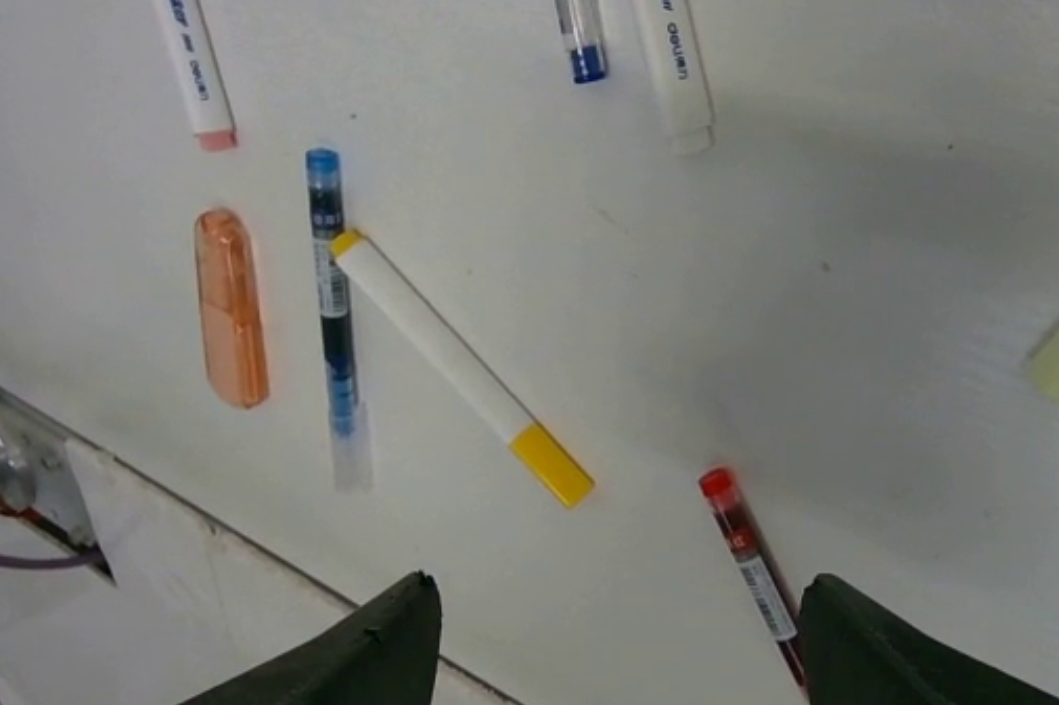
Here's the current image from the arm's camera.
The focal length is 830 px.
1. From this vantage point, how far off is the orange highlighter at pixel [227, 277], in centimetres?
approximately 31.9 centimetres
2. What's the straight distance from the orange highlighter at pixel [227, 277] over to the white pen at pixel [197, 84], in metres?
approximately 0.070 metres
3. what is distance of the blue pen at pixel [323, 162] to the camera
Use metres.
approximately 0.269 metres
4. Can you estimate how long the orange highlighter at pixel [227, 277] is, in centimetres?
approximately 8.3 centimetres
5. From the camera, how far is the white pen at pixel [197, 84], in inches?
approximately 10.9 inches
